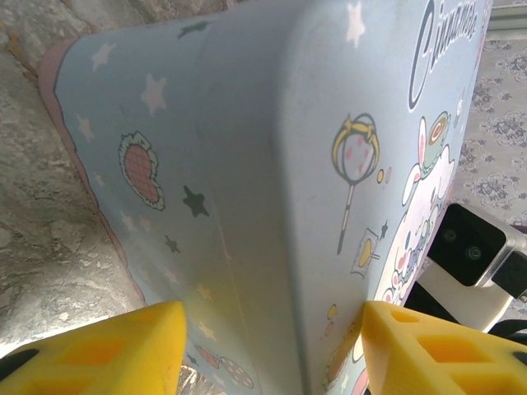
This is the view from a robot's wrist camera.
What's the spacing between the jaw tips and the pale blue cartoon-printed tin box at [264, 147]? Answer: 62 millimetres
